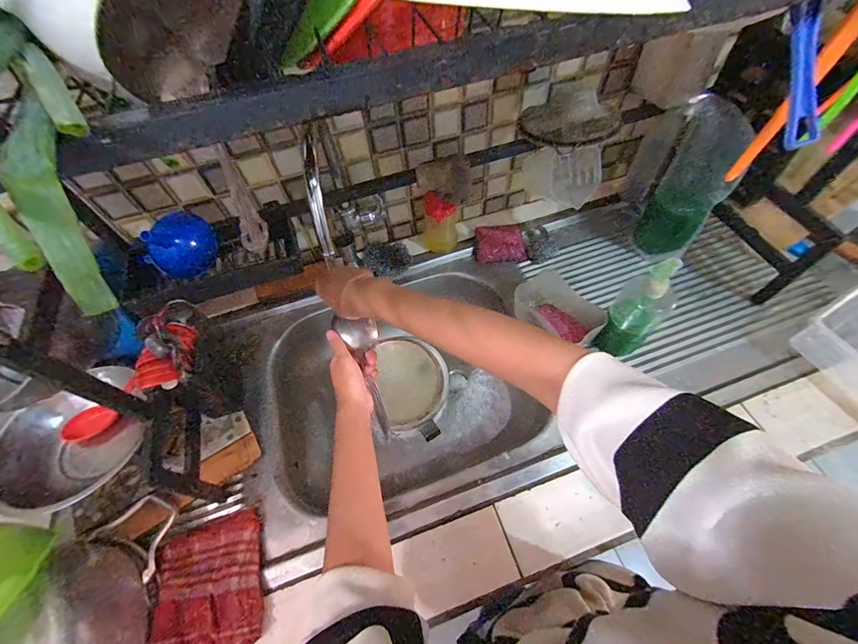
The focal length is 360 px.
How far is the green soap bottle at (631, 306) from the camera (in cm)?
55.4
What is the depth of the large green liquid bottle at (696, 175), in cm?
61.7
